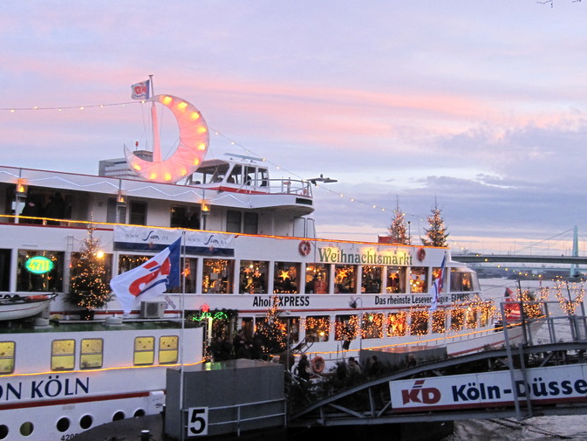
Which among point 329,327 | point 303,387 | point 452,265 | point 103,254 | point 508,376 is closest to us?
point 508,376

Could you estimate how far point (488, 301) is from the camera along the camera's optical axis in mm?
35105

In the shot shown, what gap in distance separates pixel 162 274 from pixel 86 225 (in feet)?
21.6

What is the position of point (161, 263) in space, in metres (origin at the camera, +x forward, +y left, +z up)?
(15.86, 3.15, -1.02)

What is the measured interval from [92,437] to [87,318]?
5.84 metres

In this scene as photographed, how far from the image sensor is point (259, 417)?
16148 mm

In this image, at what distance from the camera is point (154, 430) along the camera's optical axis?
15.6 metres

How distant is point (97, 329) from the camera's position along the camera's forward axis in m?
17.1

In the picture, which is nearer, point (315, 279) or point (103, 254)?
point (103, 254)

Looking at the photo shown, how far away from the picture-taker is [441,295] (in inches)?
1250

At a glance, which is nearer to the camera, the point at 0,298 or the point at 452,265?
the point at 0,298

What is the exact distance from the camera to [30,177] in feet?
71.6

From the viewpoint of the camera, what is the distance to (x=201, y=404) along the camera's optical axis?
1525 centimetres

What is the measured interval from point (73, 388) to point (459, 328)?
22266mm

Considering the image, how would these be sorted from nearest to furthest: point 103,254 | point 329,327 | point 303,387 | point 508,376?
point 508,376
point 303,387
point 103,254
point 329,327

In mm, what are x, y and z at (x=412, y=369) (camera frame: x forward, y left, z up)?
(15177, -2694, -3395)

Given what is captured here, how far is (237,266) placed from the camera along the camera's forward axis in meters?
24.5

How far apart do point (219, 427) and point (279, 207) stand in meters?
13.6

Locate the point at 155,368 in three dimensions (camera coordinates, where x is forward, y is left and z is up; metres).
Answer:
(17.82, 3.72, -3.98)

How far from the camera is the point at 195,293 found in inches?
916

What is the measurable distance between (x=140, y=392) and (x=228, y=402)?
319 centimetres

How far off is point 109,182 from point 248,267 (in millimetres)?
6030

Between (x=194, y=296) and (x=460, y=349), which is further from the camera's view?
(x=460, y=349)
